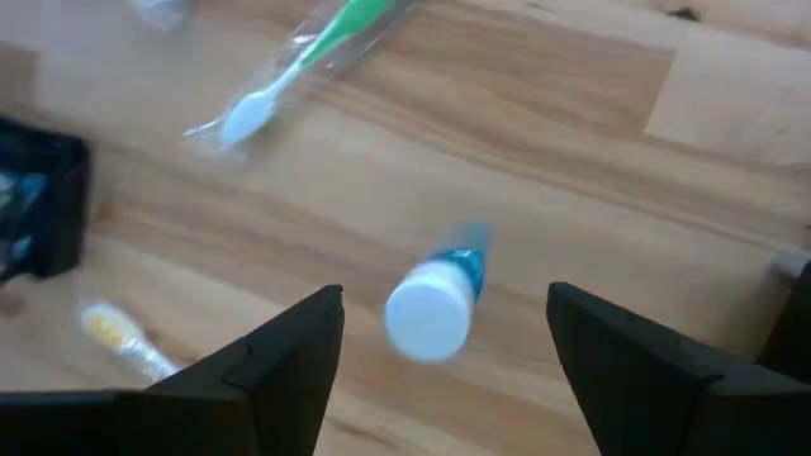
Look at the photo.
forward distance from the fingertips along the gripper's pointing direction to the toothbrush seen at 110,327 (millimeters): 101
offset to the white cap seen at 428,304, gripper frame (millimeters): left 6, down 3, forward 1
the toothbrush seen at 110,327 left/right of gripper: left
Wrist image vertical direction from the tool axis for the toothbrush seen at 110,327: down
